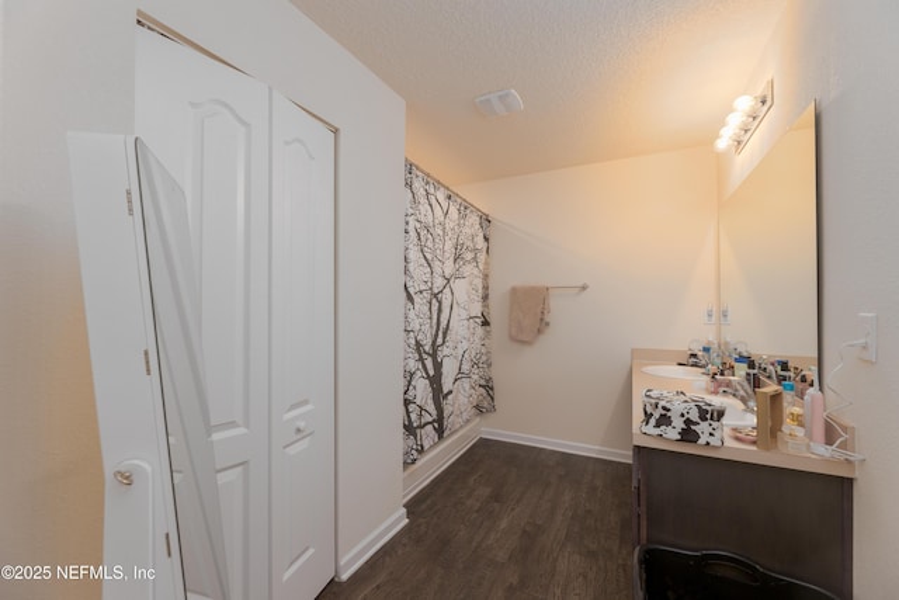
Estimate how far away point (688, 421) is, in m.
1.157
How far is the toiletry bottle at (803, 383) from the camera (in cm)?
130.0
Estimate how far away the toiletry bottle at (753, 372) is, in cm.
161.5
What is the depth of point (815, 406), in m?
1.072
